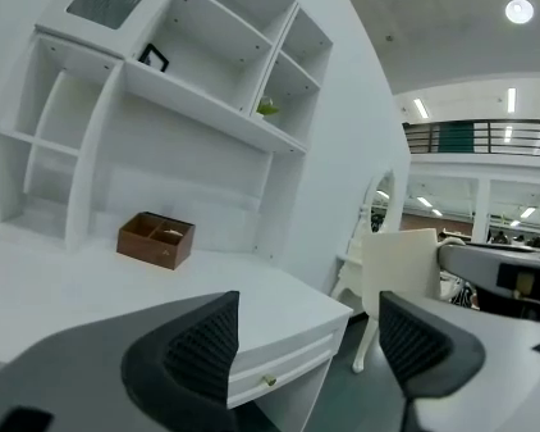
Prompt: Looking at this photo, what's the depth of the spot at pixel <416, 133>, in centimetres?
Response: The camera is 342.9 centimetres from the spot at pixel <416, 133>.

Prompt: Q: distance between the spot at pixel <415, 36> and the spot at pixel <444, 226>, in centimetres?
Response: Close to 526.0 centimetres.

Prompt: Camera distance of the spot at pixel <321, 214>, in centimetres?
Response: Roughly 121.5 centimetres from the viewpoint.

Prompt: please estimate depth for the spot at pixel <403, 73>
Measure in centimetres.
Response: Its depth is about 327.7 centimetres.

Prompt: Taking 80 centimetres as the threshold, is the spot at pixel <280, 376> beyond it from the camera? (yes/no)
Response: No.

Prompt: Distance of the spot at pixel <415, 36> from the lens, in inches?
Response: That's 105.5 inches.

